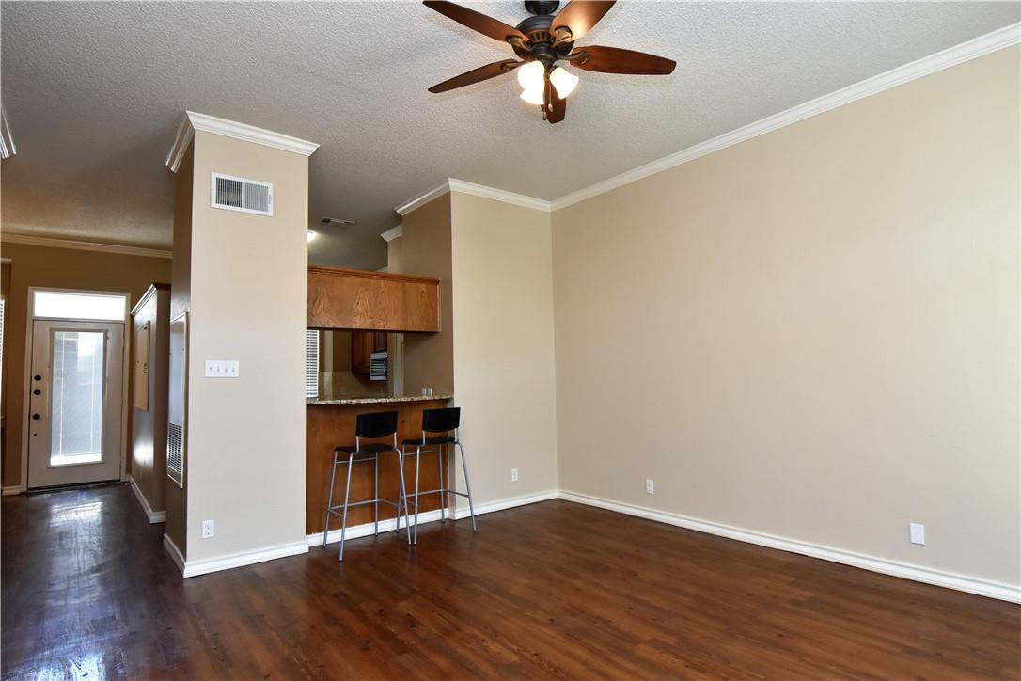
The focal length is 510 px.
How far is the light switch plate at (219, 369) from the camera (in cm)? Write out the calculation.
Edges: (204, 369), (239, 369)
True size ≈ 24.4 cm
Apparent size = 239 - 204 = 35 px
Depth = focal length · true size / apparent size = 510 · 24.4 / 35 = 355.5 cm
